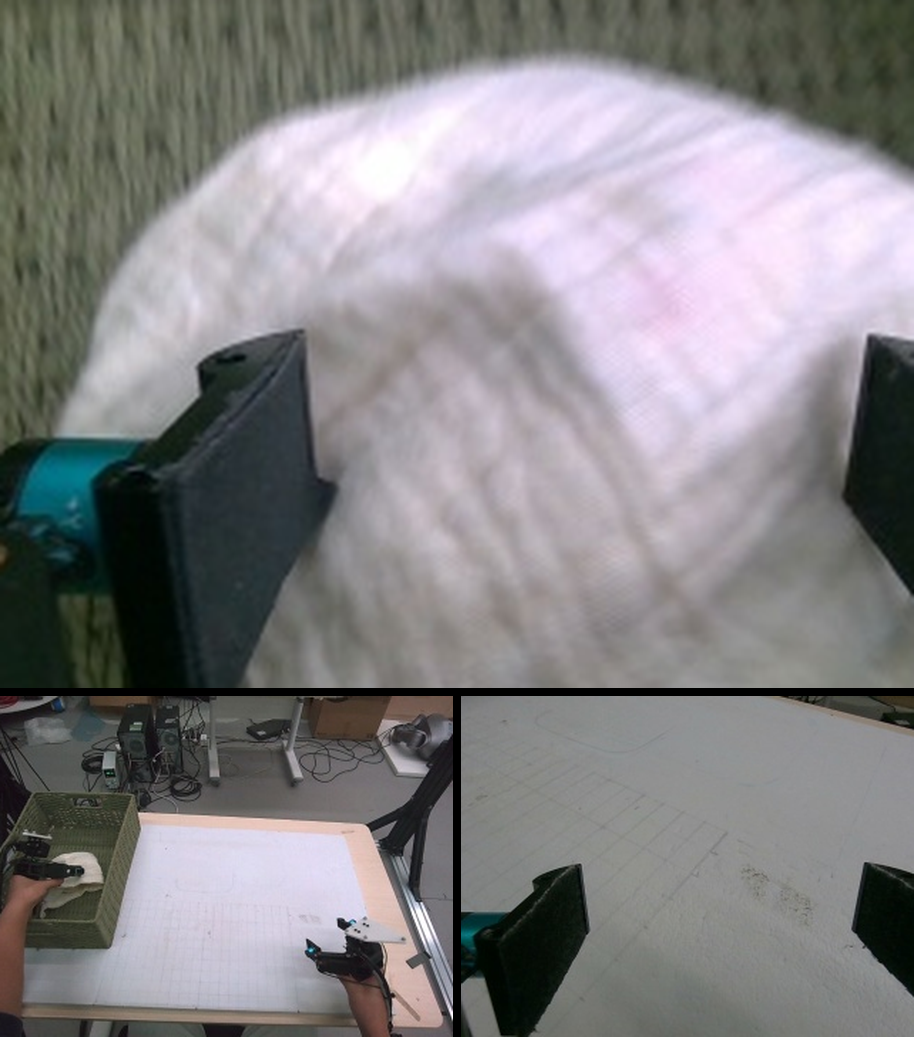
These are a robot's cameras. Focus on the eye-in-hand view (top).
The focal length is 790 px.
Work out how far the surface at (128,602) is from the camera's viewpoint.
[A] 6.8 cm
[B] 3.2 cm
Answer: [A]
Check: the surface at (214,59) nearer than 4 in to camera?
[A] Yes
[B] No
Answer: [B]
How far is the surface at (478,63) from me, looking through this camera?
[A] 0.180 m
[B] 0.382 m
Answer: [A]
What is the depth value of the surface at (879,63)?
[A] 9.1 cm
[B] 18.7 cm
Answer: [B]
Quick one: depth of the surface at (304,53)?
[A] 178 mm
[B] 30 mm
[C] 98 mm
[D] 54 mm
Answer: [A]
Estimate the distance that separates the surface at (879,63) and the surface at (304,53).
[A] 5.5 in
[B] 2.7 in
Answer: [A]
